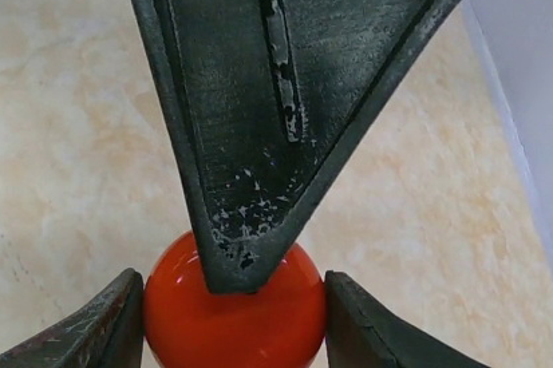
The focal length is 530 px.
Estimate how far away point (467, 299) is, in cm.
51.5
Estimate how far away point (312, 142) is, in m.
0.100
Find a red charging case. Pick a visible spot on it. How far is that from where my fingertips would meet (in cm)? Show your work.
Where the fingertips would meet: pixel (242, 283), depth ≈ 14.9 cm
Red charging case: pixel (230, 357), depth ≈ 13.1 cm
Ahead = object depth − fingertip depth = 13.1 − 14.9 = -1.8 cm
Right of the fingertips ≈ -0.2 cm
Down from the fingertips ≈ 1.6 cm
Straight-line distance = √(ahead² + right² + down²) = √((-1.8)² + (-0.2)² + 1.6²) = 2.4 cm
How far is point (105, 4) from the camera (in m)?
0.414
